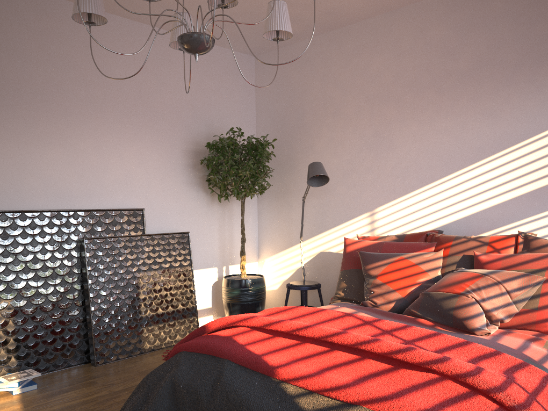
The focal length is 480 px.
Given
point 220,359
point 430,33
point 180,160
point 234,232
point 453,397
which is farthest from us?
point 234,232

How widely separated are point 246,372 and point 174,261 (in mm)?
2254

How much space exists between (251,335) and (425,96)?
8.46ft

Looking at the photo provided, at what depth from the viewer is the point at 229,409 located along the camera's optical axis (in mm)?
2159

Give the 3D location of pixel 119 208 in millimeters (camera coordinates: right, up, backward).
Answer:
(-1323, -29, -4080)

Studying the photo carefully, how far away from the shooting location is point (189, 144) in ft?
15.5

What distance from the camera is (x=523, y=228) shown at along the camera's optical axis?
347 centimetres

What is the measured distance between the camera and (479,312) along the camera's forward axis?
2.62 meters

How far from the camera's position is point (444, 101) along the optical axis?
389 cm

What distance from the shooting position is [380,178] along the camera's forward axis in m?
4.29

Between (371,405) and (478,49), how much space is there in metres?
2.99

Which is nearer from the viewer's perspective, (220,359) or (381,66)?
(220,359)

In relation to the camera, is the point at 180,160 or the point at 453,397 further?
the point at 180,160

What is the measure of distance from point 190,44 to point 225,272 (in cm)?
324

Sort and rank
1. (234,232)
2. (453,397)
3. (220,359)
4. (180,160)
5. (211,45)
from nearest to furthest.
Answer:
1. (453,397)
2. (211,45)
3. (220,359)
4. (180,160)
5. (234,232)

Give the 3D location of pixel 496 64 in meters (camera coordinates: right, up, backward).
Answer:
(1.66, 1.05, -3.61)

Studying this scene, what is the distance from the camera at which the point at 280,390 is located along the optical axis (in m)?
2.08

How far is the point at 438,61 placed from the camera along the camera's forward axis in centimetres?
392

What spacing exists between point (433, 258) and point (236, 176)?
2147mm

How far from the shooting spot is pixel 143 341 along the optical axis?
4004mm

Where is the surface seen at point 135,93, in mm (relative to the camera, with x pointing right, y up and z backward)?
(-1240, 1004, -4324)

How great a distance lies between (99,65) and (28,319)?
7.01 feet

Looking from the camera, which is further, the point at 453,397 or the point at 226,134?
the point at 226,134
